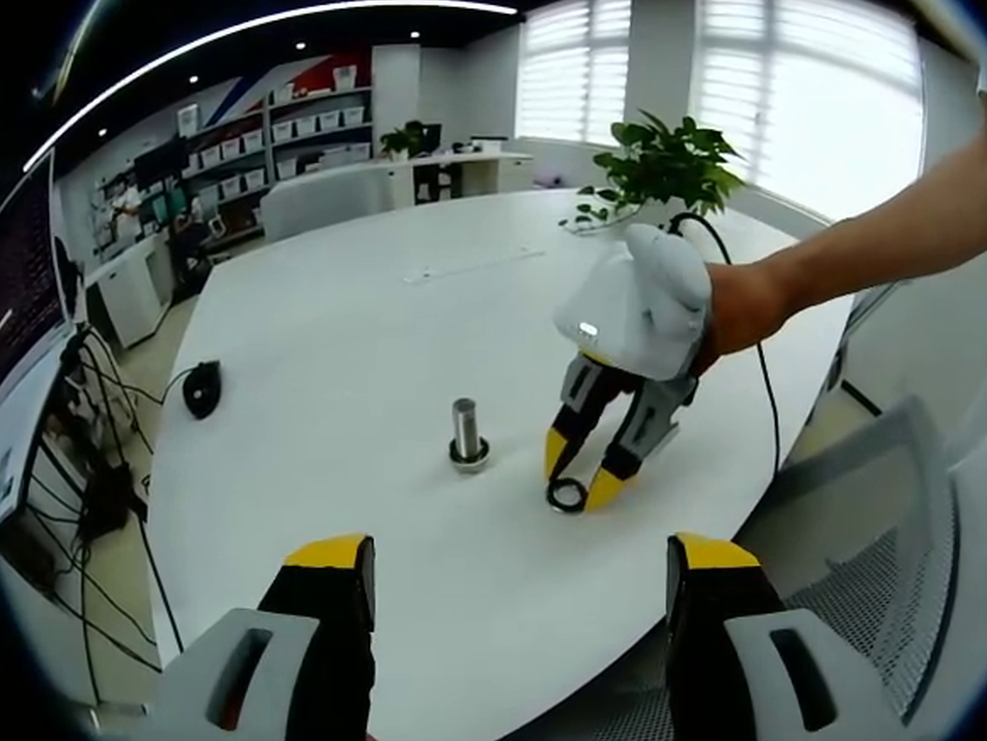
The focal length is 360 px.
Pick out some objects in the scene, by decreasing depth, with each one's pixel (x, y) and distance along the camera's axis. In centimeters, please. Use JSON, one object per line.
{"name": "white storage bin", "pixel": [286, 169], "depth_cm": 297.9}
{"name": "white storage bin", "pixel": [328, 121], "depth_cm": 293.3}
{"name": "white storage bin", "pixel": [252, 141], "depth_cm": 254.3}
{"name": "green potted plant", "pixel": [654, 162], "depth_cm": 73.2}

